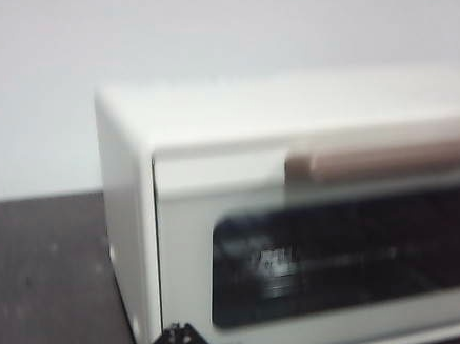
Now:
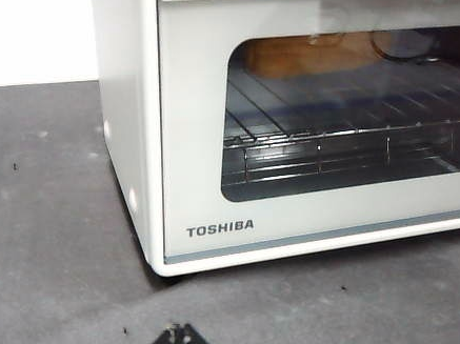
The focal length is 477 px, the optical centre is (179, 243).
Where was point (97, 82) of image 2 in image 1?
[102, 198]
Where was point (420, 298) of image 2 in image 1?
out of view
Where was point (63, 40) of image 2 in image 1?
[71, 158]
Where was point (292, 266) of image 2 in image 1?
out of view
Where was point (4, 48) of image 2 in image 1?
[19, 167]
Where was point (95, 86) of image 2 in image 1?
[100, 199]
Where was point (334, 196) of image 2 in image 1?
[312, 321]
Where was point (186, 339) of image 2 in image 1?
on the gripper
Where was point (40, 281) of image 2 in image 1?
out of view
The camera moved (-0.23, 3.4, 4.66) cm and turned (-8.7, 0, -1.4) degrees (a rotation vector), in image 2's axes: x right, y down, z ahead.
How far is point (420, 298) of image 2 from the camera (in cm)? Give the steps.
In image 1: out of view, so can't triangulate
Estimated depth: about 30.4 cm
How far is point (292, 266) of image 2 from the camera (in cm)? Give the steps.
In image 1: out of view, so can't triangulate
Estimated depth: about 33.1 cm
